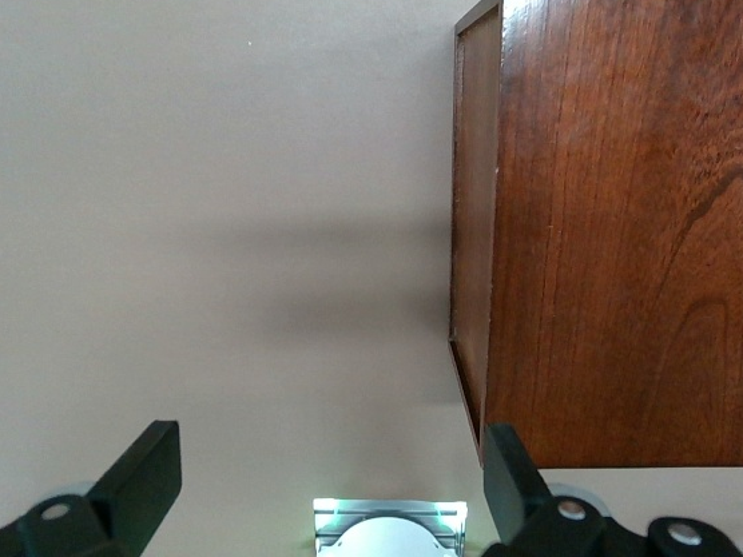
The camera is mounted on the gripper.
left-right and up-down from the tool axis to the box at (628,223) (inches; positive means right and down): (7.3, -2.3)
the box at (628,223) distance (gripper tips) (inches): 10.5
